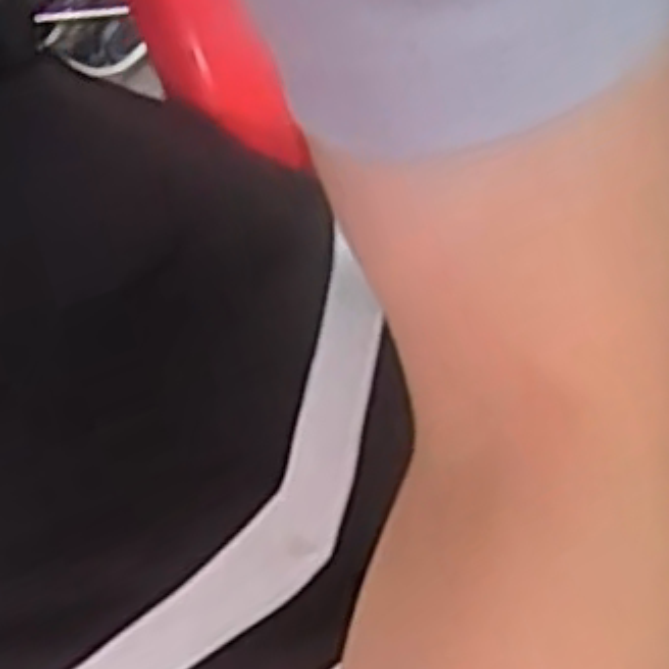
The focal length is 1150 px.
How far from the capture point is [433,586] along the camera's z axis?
241 mm

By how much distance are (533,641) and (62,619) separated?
0.629 ft

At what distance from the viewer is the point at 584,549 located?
22.2cm

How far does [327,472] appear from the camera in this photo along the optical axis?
31.2 centimetres

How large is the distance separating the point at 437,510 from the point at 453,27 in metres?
0.108

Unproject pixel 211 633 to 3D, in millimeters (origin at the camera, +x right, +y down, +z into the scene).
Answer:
(-32, 79, 324)

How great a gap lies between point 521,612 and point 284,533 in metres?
0.106

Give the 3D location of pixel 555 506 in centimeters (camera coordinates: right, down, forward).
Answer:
(4.3, 3.3, 22.2)

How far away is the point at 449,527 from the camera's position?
9.47 inches

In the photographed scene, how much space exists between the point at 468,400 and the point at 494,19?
0.083 metres

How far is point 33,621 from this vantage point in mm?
368

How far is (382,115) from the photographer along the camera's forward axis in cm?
20.0

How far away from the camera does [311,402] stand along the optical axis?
1.045 ft

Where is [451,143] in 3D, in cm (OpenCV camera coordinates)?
(2.0, -3.3, 19.7)

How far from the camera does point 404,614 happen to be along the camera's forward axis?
249 millimetres

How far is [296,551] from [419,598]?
0.237 feet

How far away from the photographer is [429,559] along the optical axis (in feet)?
0.803

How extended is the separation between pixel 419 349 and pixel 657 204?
0.059m
